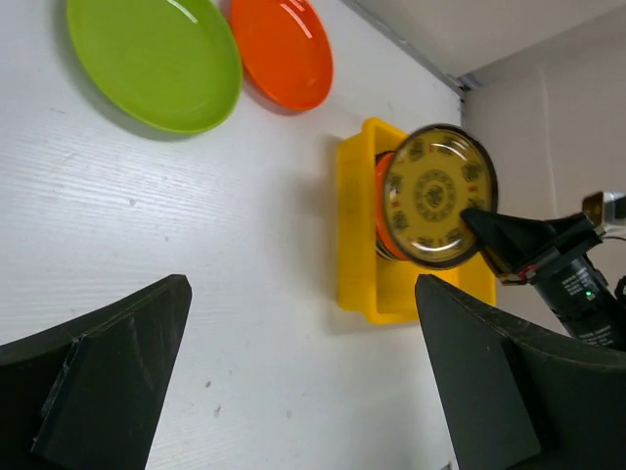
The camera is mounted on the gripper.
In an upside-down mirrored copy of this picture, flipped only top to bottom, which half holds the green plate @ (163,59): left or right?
Left.

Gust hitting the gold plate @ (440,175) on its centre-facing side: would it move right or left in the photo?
Right.

